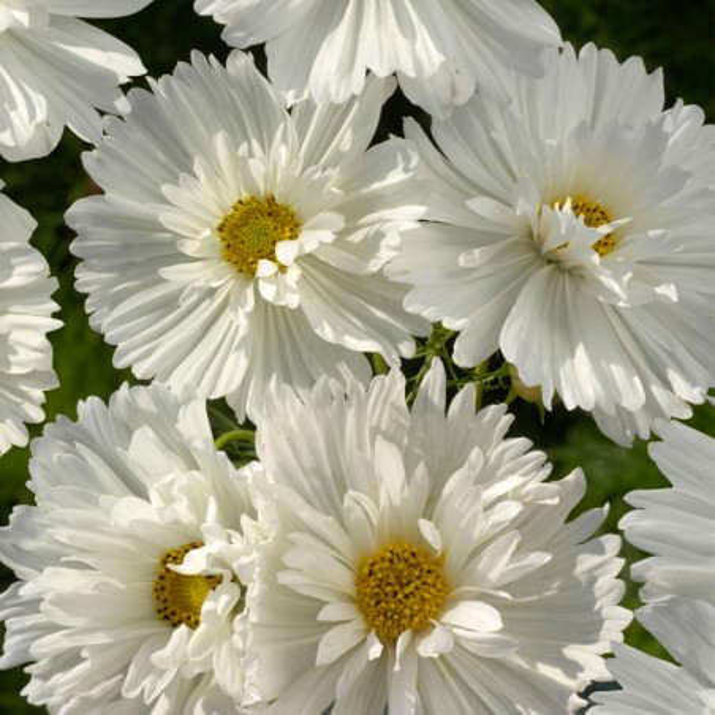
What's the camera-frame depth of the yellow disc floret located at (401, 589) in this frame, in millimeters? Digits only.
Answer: 411
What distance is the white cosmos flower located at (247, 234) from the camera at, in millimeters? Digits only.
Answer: 429
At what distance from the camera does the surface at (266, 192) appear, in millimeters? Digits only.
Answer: 429
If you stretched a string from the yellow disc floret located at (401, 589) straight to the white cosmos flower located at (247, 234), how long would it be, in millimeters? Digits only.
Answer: 76
